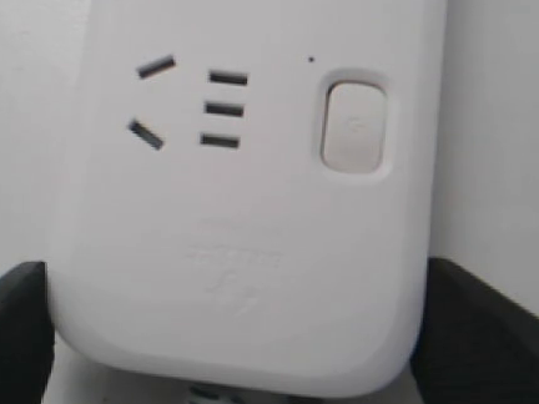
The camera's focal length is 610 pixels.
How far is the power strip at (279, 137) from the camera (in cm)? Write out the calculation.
Actual size ≈ 6.4 cm
Opposite edges: (81, 122), (434, 149)
Apparent size = √((434 − 81)² + (149 − 122)²) = 354 px
Distance = focal length × actual size ÷ apparent size = 610 × 6.4 ÷ 354 = 11.0 cm
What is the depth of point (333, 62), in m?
0.111
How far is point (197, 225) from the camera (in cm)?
10.5
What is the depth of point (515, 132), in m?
0.147
